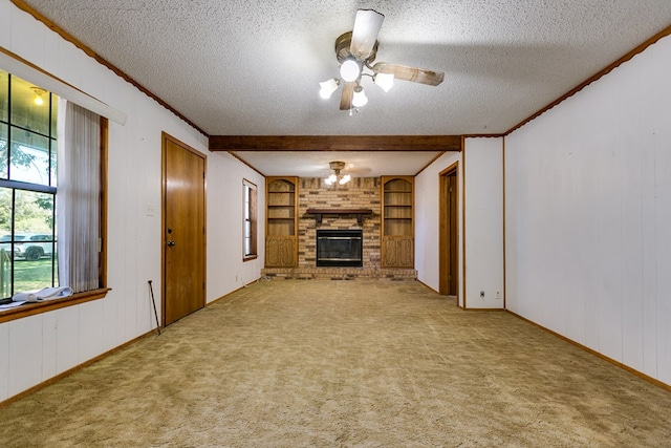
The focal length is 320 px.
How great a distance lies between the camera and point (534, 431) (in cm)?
166

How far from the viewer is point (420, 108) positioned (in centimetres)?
358

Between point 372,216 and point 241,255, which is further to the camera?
point 372,216

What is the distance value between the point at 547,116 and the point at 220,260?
15.7ft

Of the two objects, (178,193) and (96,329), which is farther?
(178,193)

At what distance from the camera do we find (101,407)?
6.15 ft

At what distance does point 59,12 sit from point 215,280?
3.62 m

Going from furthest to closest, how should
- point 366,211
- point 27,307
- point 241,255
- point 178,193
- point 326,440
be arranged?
point 366,211, point 241,255, point 178,193, point 27,307, point 326,440

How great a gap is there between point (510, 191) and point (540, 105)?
1.18m

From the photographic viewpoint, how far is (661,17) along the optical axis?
80.0 inches

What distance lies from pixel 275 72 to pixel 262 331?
2.54 m

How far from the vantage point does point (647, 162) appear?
2279 mm

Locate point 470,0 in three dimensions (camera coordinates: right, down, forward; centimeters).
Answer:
(80, -133, 191)

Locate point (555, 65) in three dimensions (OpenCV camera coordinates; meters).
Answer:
(1.81, -1.30, 2.63)

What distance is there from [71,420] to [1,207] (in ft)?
4.40

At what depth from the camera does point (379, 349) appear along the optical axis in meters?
2.84

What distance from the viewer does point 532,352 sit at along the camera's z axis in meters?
2.82

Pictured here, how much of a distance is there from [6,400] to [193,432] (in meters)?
1.21

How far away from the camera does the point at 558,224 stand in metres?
3.29

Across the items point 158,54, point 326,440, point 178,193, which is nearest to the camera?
point 326,440

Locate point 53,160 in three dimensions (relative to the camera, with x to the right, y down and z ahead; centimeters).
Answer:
(-202, -46, 230)

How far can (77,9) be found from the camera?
6.66 feet
